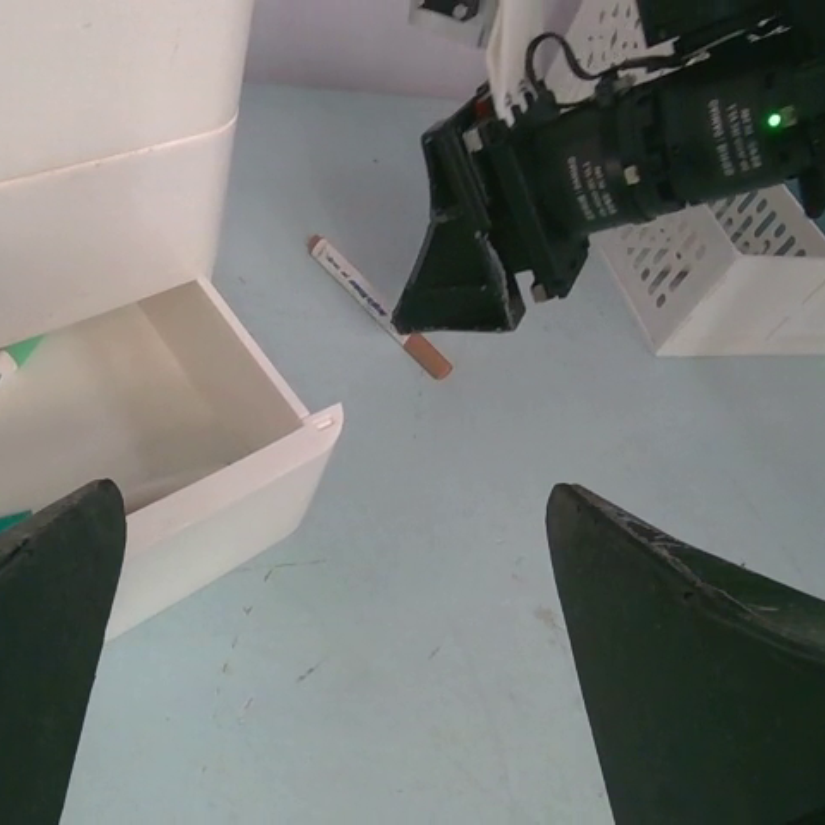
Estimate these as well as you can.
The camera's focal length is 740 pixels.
sideways offset of the bottom drawer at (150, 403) from fingertips: Left: 3.6 in.
jaw tips to the bottom drawer forward along the tool axis: 6.2 in.
